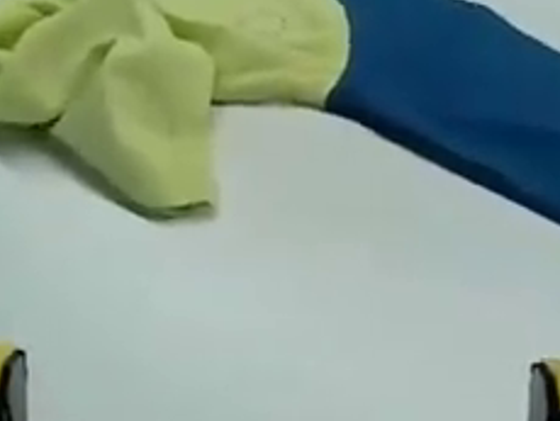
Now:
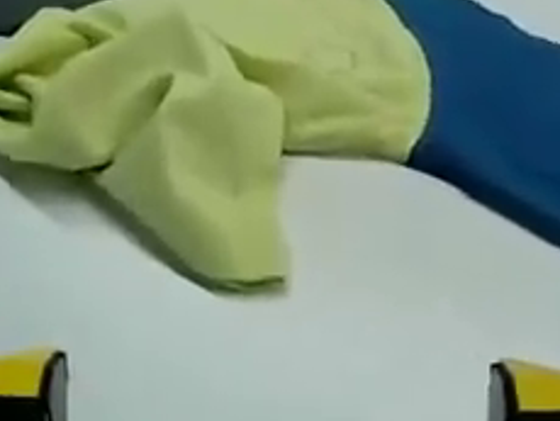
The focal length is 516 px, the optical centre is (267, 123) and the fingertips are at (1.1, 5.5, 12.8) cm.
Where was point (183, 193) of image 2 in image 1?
[124, 136]
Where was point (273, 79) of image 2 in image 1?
[204, 39]
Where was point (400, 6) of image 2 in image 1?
out of view
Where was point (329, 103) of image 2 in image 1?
[256, 58]
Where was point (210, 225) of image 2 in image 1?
[149, 166]
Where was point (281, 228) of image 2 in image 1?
[212, 167]
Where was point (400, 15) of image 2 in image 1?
out of view
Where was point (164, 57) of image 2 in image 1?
[108, 24]
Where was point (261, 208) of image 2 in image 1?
[195, 151]
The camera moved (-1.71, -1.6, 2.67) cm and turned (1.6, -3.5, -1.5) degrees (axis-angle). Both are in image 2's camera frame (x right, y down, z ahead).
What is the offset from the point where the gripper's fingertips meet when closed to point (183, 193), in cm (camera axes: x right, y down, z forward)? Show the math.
In image 1: (124, 136)
Lens distortion: small
With the camera's turn undone = (124, 136) rotated by (-1.6, 3.5, 1.5) degrees = (157, 147)
Parallax in y = 147 − 193 = -46 px
Pixels from centre = 147 − 123 = 24 px
Depth = (focal length × move down − pixels from centre × move ahead) ÷ parallax = (516 × (-1.6) − 24 × 2.67) ÷ (-46) = (-825.6 − 64.08) ÷ (-46) = -889.68 ÷ (-46) = 19.3 cm
Right of the camera = (x − centre x) × depth ÷ focal length = (183 − 267) × 19.3 ÷ 516 = -3.1 cm
Down from the camera = (y − centre y) × depth ÷ focal length = (193 − 123) × 19.3 ÷ 516 = 2.6 cm
From the fingertips = (right, down, depth) − fingertips = (-3.1, 2.6, 19.3) − (1.1, 5.5, 12.8) = (-4.2, -2.9, 6.5) cm
Between the fingers? no
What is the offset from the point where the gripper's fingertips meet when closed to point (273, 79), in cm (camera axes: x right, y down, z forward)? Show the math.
In image 1: (204, 39)
Lens distortion: small
With the camera's turn undone = (204, 39) rotated by (-1.6, 3.5, 1.5) degrees = (238, 53)
Parallax in x = 238 − 273 = -35 px
Pixels from centre = 238 − 267 = -29 px
Depth = (focal length × move right − pixels from centre × move ahead) ÷ parallax = (516 × (-1.71) − (-29) × 2.67) ÷ (-35) = (-882.36 − (-77.43)) ÷ (-35) = -804.93 ÷ (-35) = 23.0 cm
Right of the camera = (x − centre x) × depth ÷ focal length = (273 − 267) × 23.0 ÷ 516 = 0.3 cm
Down from the camera = (y − centre y) × depth ÷ focal length = (79 − 123) × 23.0 ÷ 516 = -2.0 cm
From the fingertips = (right, down, depth) − fingertips = (0.3, -2.0, 23.0) − (1.1, 5.5, 12.8) = (-0.8, -7.5, 10.2) cm
Between the fingers? no
